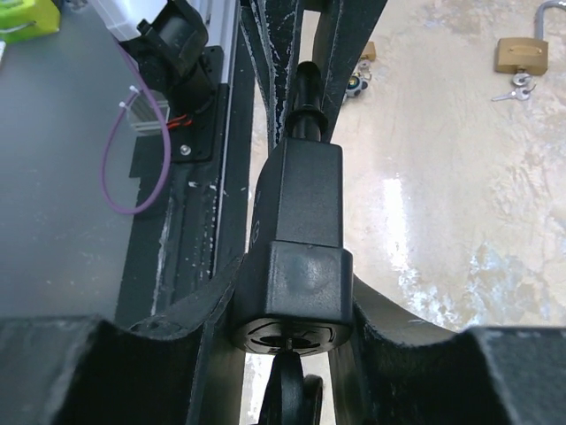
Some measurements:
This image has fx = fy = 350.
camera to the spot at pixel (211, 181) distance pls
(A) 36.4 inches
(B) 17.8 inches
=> B
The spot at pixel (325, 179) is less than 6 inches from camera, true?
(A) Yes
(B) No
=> A
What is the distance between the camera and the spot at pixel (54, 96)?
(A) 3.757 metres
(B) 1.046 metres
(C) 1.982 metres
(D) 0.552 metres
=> D
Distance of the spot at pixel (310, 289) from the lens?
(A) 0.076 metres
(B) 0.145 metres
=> A
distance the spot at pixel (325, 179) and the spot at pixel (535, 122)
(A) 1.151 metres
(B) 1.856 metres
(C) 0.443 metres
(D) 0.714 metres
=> C
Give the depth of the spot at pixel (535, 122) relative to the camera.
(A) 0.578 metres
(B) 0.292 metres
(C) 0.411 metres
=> C
